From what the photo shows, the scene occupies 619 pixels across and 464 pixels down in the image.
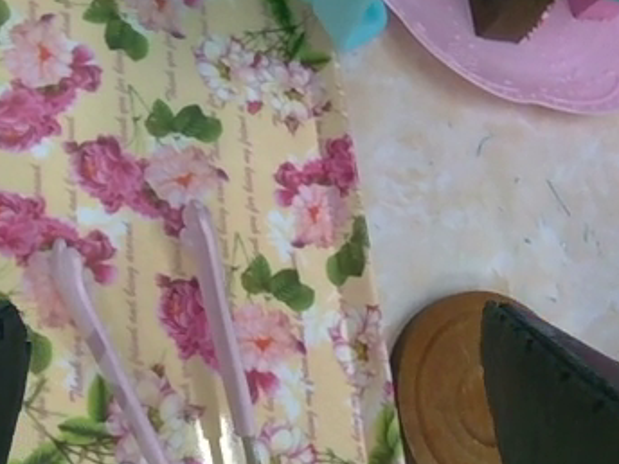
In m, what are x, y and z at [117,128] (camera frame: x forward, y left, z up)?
(0.343, 0.086, 0.046)

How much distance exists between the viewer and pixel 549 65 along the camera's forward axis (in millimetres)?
478

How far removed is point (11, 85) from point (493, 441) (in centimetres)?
27.7

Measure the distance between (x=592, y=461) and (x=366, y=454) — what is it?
258 millimetres

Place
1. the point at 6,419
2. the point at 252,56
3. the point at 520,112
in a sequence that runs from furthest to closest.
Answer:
the point at 520,112, the point at 252,56, the point at 6,419

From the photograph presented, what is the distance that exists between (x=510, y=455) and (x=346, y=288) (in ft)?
0.778

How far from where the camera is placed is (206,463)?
0.317 m

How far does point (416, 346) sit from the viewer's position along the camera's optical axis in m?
0.372

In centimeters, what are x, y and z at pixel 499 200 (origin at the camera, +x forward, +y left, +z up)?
(43.5, -10.3, 1.7)

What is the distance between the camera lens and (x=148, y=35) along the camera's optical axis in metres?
0.364

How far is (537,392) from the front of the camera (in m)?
0.122

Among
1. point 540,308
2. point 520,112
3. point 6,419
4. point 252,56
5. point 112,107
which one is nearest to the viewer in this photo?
point 6,419

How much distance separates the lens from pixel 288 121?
386 millimetres

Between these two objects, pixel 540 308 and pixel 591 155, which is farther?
pixel 591 155

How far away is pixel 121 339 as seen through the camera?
0.316 meters

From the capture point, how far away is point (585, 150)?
0.477m

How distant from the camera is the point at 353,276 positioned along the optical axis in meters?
0.371

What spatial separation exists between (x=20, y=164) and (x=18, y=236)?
3.2 cm

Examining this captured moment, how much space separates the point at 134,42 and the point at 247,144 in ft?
0.235

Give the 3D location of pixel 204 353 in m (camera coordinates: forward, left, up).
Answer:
(0.331, 0.046, -0.052)

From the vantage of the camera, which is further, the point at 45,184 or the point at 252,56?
the point at 252,56

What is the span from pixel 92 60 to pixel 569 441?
0.962 ft

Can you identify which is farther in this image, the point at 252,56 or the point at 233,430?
the point at 252,56
